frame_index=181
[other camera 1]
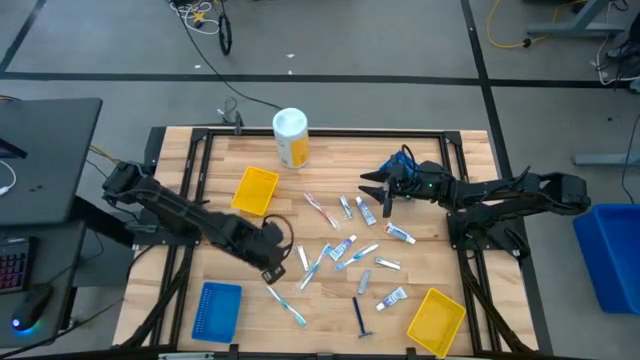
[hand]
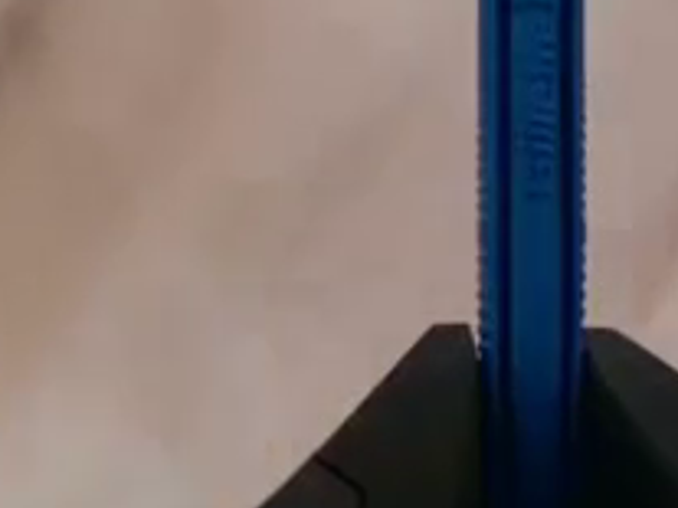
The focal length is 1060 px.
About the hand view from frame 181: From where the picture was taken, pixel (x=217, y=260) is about 21.2 centimeters away.
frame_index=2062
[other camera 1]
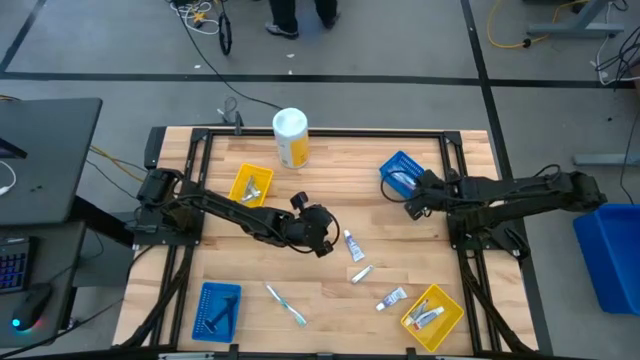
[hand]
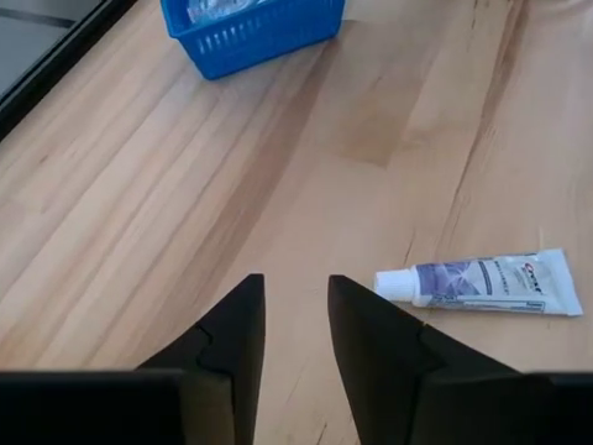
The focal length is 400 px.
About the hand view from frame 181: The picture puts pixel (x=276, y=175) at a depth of 21.0 centimeters.
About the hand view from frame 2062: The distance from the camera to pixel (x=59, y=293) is 25.8 centimeters.
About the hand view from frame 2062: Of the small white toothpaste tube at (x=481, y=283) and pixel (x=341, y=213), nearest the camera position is the small white toothpaste tube at (x=481, y=283).
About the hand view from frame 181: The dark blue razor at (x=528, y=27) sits 9.3 centimeters from the camera.
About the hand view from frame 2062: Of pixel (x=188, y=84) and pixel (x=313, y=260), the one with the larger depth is pixel (x=188, y=84).
